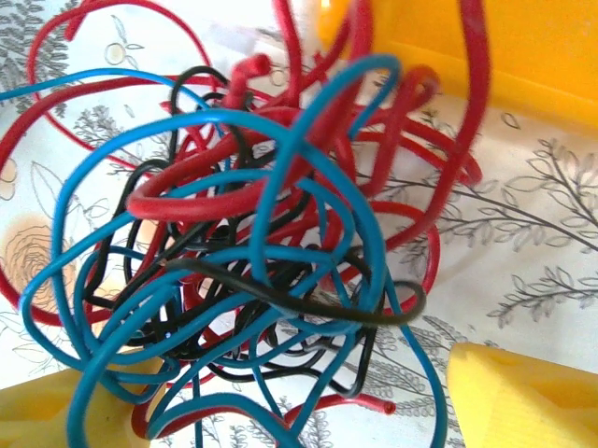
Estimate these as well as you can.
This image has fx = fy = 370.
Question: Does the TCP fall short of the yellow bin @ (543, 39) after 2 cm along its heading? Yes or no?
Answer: yes

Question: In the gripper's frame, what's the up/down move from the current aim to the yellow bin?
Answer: up by 7.6 cm

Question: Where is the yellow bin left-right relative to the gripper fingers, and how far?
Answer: right by 6.4 cm

